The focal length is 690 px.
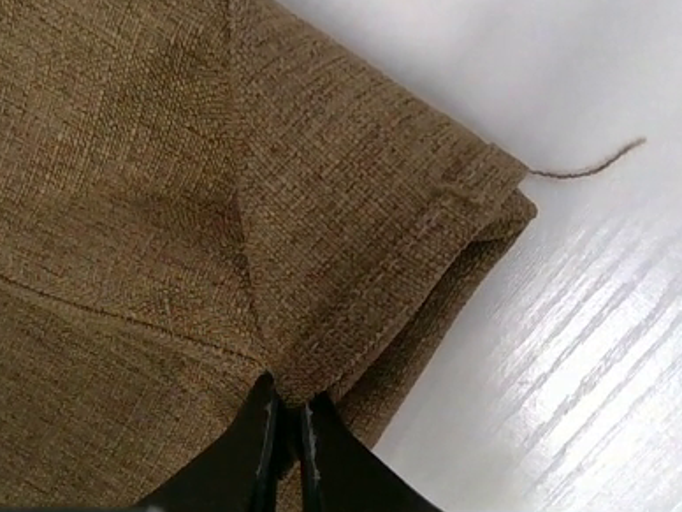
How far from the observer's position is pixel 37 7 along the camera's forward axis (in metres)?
0.15

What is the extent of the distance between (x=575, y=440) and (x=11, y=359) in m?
0.13

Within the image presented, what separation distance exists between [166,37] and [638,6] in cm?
9.3

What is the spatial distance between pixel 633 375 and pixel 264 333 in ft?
0.26

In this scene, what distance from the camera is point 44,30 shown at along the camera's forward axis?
0.15m

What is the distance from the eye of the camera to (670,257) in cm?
14.5

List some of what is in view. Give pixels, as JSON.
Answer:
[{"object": "loose thread", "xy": [591, 171]}]

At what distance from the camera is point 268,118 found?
0.443ft

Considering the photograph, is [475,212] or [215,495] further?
[475,212]

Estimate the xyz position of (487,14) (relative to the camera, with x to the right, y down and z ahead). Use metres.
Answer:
(0.029, -0.048, 0.144)

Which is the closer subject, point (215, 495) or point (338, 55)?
point (215, 495)

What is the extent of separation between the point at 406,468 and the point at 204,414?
5.0 centimetres

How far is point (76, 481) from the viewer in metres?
0.16

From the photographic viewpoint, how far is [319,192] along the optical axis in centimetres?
13.4

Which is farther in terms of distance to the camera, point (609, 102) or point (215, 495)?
point (609, 102)

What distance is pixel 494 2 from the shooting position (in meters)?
0.14

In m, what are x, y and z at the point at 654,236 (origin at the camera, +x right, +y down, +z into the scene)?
(0.064, -0.004, 0.145)

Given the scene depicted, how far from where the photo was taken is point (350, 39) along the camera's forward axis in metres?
0.15
